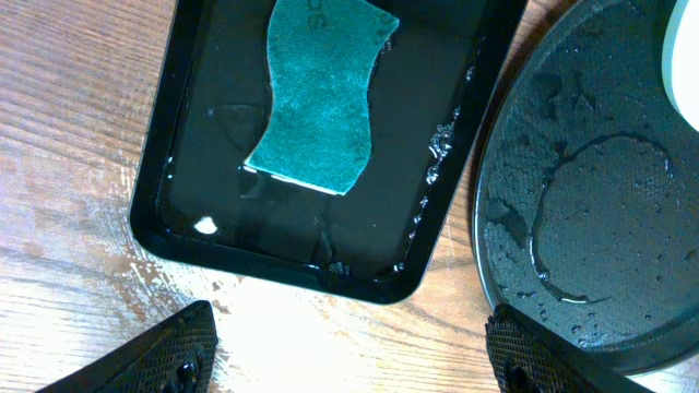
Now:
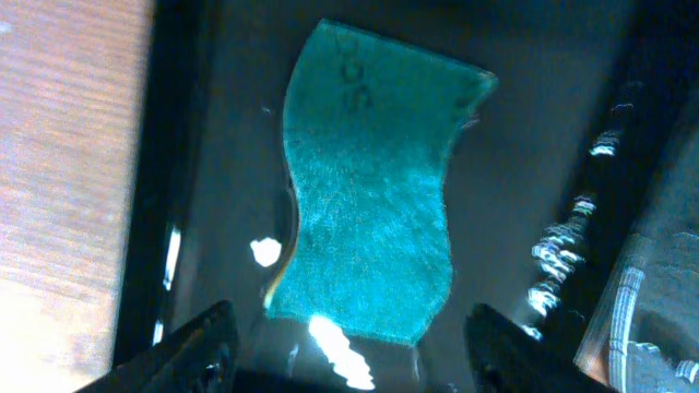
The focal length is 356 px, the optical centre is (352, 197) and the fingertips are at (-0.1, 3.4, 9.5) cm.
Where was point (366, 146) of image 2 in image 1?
[321, 53]
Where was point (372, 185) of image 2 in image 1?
[324, 80]
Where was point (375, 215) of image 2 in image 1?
[325, 101]
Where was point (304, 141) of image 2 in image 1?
[281, 47]
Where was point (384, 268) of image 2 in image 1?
[328, 138]
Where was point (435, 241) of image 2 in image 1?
[361, 124]
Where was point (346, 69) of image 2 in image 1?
[311, 1]
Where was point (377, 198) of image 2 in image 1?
[326, 89]
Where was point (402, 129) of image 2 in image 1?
[344, 44]
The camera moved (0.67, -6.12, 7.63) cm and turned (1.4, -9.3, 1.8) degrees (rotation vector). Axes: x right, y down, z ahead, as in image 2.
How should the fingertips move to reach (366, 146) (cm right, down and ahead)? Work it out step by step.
In image 1: (321, 53)
Lens distortion: small
With the camera's turn undone = (321, 53) rotated by (-1.4, 9.3, -1.8) degrees = (375, 63)
Disparity in y = 63 - 146 = -83 px
Pixels from centre = 63 - 197 = -134 px
Depth = (focal length * move down - pixels from centre * move ahead) / disparity = (356 * (-6.12) - (-134) * 7.63) / (-83) = (-2178.72 - (-1022.42)) / (-83) = -1156.3 / (-83) = 13.9 cm
Right of the camera = (x - centre x) * depth / focal length = (366 - 352) * 13.9 / 356 = 0.5 cm
Down from the camera = (y - centre y) * depth / focal length = (146 - 197) * 13.9 / 356 = -2.0 cm
From the fingertips = (right, down, depth) - fingertips = (0.5, -2.0, 13.9) - (-0.1, 3.4, 9.5) = (0.6, -5.4, 4.4) cm
Between the fingers? no
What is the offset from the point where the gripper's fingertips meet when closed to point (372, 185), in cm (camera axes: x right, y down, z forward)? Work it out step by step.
In image 1: (324, 80)
Lens distortion: small
With the camera's turn undone = (324, 80) rotated by (-1.4, 9.3, -1.8) degrees = (378, 90)
Disparity in y = 90 - 185 = -95 px
Pixels from centre = 90 - 197 = -107 px
Depth = (focal length * move down - pixels from centre * move ahead) / disparity = (356 * (-6.12) - (-107) * 7.63) / (-95) = (-2178.72 - (-816.41)) / (-95) = -1362.31 / (-95) = 14.3 cm
Right of the camera = (x - centre x) * depth / focal length = (372 - 352) * 14.3 / 356 = 0.8 cm
Down from the camera = (y - centre y) * depth / focal length = (185 - 197) * 14.3 / 356 = -0.5 cm
From the fingertips = (right, down, depth) - fingertips = (0.8, -0.5, 14.3) - (-0.1, 3.4, 9.5) = (0.9, -3.9, 4.8) cm
Between the fingers? no
